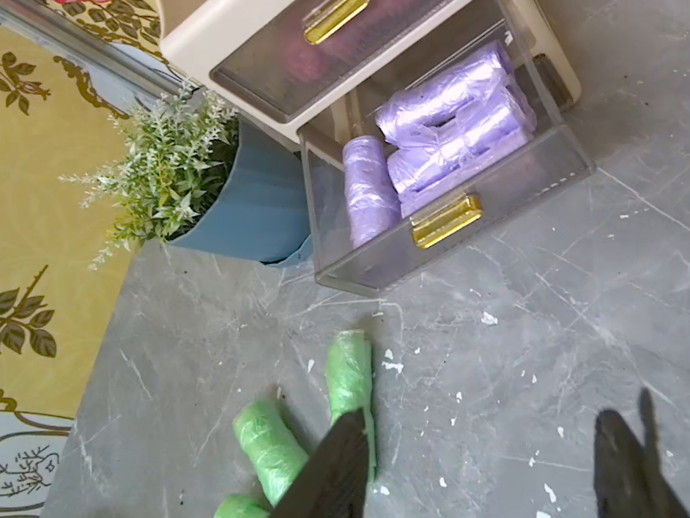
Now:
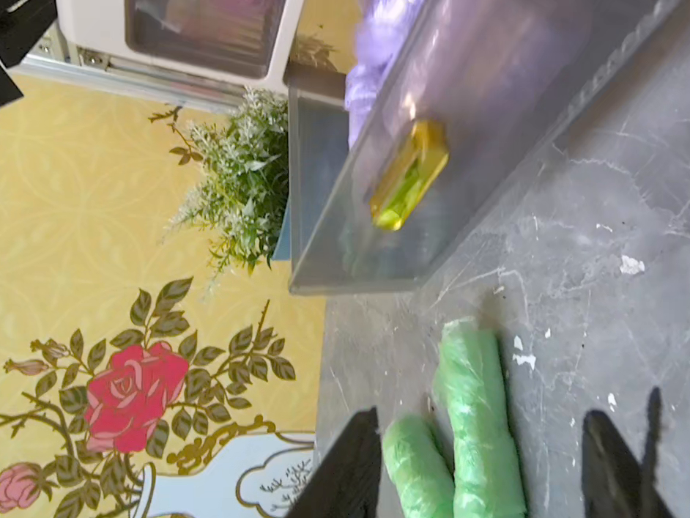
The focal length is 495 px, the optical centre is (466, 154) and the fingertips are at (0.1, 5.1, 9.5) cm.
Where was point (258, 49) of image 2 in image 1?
[286, 101]
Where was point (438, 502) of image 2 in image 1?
[296, 462]
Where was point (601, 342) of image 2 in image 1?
[459, 361]
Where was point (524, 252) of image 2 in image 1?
[408, 293]
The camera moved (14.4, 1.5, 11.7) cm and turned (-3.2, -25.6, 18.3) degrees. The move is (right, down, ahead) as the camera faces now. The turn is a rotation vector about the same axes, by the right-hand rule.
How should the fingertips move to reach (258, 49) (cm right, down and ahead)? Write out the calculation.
Same point in image 1: (286, 101)
Lens distortion: small
Without the rotation = (286, 101) rotated by (3.2, 25.6, -18.3) degrees = (500, 99)
Disparity in x = 500 − 258 = 242 px
Pixels from centre = 500 − 466 = 34 px
Depth = (focal length × move right − pixels from centre × move ahead) ÷ disparity = (495 × 14.4 − 34 × 11.7) ÷ 242 = (7128 − 397.8) ÷ 242 = 6730.2 ÷ 242 = 27.8 cm
Right of the camera ≈ -11.7 cm
Down from the camera ≈ -5.5 cm
From the fingertips = (right, down, depth) − fingertips = (-11.7, -5.5, 27.8) − (0.1, 5.1, 9.5) = (-11.8, -10.6, 18.3) cm
Would closing now pinch that exact spot? no
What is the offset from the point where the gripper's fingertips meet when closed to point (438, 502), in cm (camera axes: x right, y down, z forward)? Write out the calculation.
Same point in image 1: (296, 462)
Lens distortion: small
Without the rotation = (296, 462) rotated by (3.2, 25.6, -18.3) degrees = (618, 424)
Disparity in x = 618 − 438 = 180 px
Pixels from centre = 618 − 466 = 152 px
Depth = (focal length × move right − pixels from centre × move ahead) ÷ disparity = (495 × 14.4 − 152 × 11.7) ÷ 180 = (7128 − 1778.4) ÷ 180 = 5349.6 ÷ 180 = 29.7 cm
Right of the camera ≈ -1.7 cm
Down from the camera ≈ 19.5 cm
From the fingertips = (right, down, depth) − fingertips = (-1.7, 19.5, 29.7) − (0.1, 5.1, 9.5) = (-1.8, 14.4, 20.2) cm
Would closing now pinch that exact spot? no
